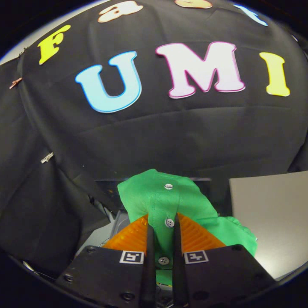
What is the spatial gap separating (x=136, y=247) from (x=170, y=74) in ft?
2.078

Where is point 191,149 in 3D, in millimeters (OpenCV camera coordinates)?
(196, -31, 727)

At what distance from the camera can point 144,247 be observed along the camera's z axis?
7.6cm

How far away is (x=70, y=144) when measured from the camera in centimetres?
77.4

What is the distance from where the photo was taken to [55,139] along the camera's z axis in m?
0.746

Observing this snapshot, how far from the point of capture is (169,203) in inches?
5.55

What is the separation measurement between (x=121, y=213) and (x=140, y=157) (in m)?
0.378

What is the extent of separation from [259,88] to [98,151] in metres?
0.957

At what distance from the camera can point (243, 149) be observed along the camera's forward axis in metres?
0.677

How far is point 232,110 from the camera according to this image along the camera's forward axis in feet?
1.838

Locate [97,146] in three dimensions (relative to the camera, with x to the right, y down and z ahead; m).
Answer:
(-0.330, -0.052, 0.770)

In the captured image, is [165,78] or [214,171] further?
[214,171]

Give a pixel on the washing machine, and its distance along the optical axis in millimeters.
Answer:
[104, 233], 1113 millimeters

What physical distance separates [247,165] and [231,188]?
0.634 meters

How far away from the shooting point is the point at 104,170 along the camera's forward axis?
89.2cm

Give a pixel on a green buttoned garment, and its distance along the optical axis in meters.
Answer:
(162,196), 0.145 meters

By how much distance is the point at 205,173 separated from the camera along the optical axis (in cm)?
81.9

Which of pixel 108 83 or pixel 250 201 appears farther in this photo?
pixel 108 83

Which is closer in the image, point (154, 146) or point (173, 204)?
point (173, 204)
